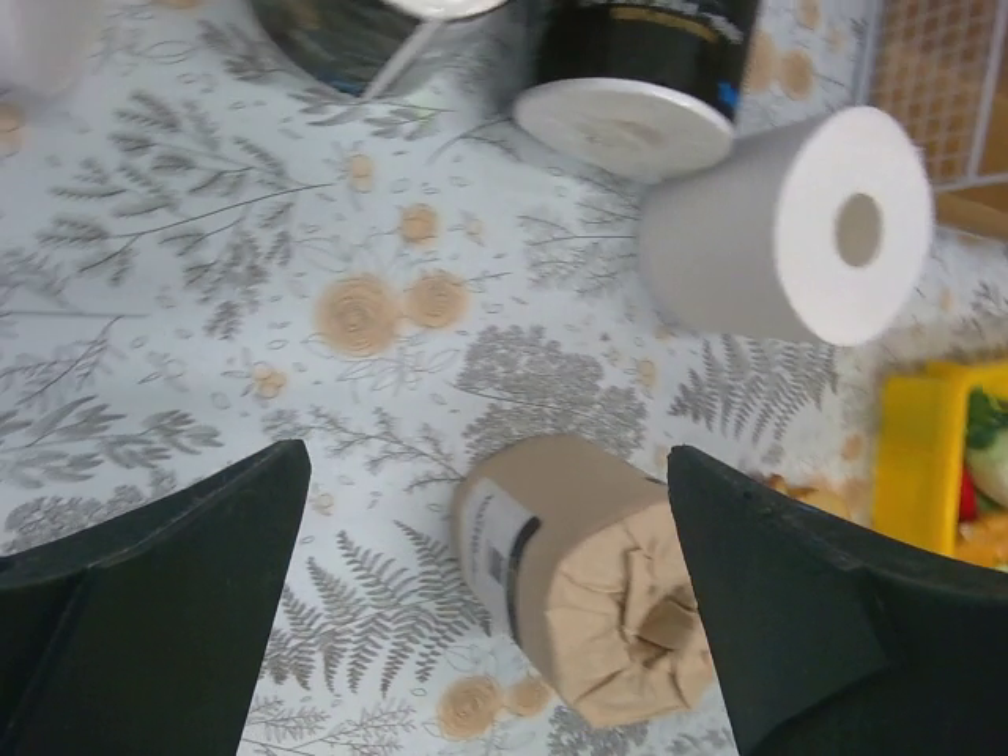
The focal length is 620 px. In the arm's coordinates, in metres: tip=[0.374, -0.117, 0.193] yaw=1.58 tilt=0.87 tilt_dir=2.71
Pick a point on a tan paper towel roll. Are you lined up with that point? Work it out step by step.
Tan paper towel roll: pixel (564, 539)
Going straight down, the gripper lands at: (334, 384)
Offset right in the picture ≈ 0.068 m
Offset up in the picture ≈ -0.056 m
Picture right, in the arm's axes = (cos(yaw), sin(yaw)) = (cos(1.58), sin(1.58)) = (-0.009, 1.000)
Picture up, in the arm's axes = (-sin(yaw), cos(yaw)) = (-1.000, -0.009)
Move = offset right × picture right + offset up × picture up = 0.068 × (-0.009, 1.000) + (-0.056) × (-1.000, -0.009) = (0.055, 0.069) m
New position = tip + move = (0.374, -0.117) + (0.055, 0.069) = (0.429, -0.048) m
Distance to move = √(0.055² + 0.069²) = 0.088 m
Lined up (within 0.02 m)? 0.088 ≥ 0.02, so no
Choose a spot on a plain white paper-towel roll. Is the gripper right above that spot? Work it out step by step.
Plain white paper-towel roll: pixel (799, 240)
Going straight down, the gripper lands at: (334, 384)
Offset right in the picture ≈ 0.187 m
Offset up in the picture ≈ 0.067 m
Picture right, in the arm's axes = (cos(yaw), sin(yaw)) = (cos(1.58), sin(1.58)) = (-0.009, 1.000)
Picture up, in the arm's axes = (-sin(yaw), cos(yaw)) = (-1.000, -0.009)
Move = offset right × picture right + offset up × picture up = 0.187 × (-0.009, 1.000) + 0.067 × (-1.000, -0.009) = (-0.069, 0.186) m
New position = tip + move = (0.374, -0.117) + (-0.069, 0.186) = (0.305, 0.069) m
Distance to move = √((-0.069)² + 0.186²) = 0.198 m
Lined up (within 0.02 m)? 0.198 ≥ 0.02, so no
